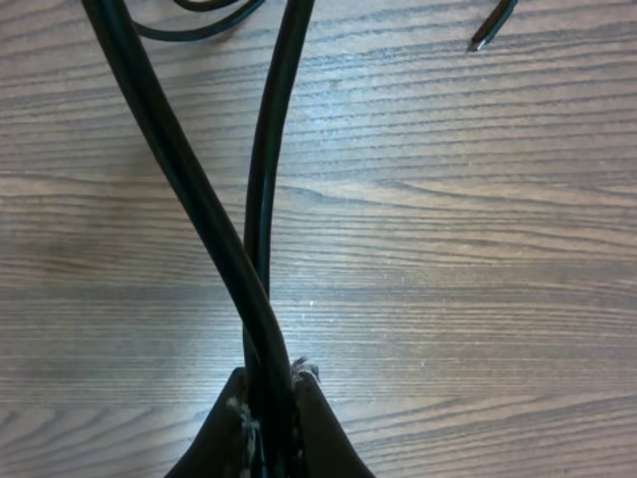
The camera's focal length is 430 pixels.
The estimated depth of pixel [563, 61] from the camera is 11.2 in.
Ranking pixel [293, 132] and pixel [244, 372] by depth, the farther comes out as pixel [293, 132].
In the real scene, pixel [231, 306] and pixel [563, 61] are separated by 10.4 in, point to point.
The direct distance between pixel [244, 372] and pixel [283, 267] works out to 7.8 in.
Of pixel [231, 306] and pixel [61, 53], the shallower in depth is pixel [61, 53].
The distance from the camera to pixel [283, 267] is 11.2 in.
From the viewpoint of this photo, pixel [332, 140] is 10.6 in away.
